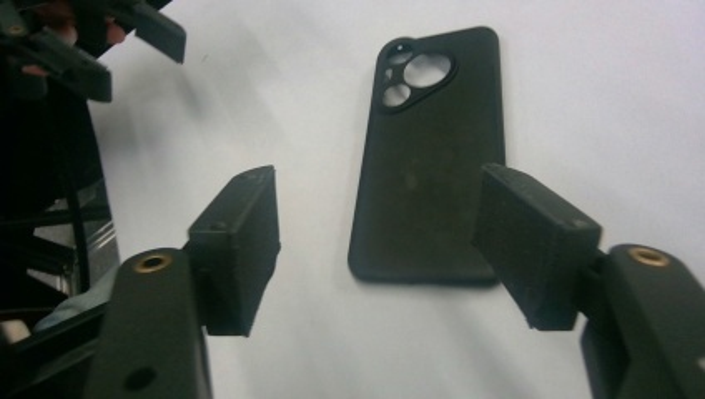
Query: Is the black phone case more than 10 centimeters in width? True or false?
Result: False
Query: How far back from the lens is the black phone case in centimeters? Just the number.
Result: 20.0
